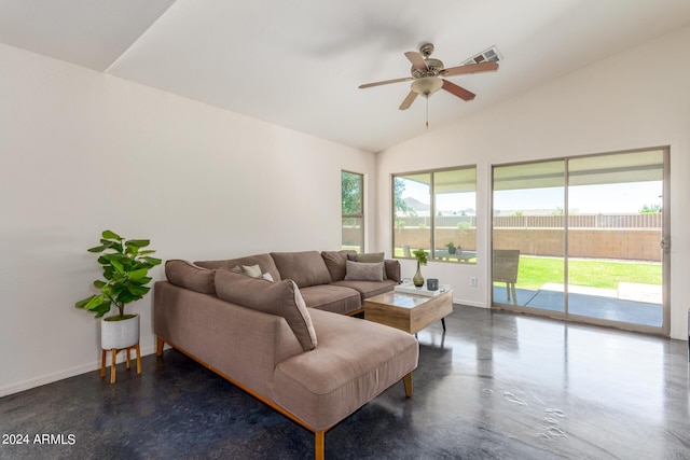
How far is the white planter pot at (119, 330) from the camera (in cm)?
253.7
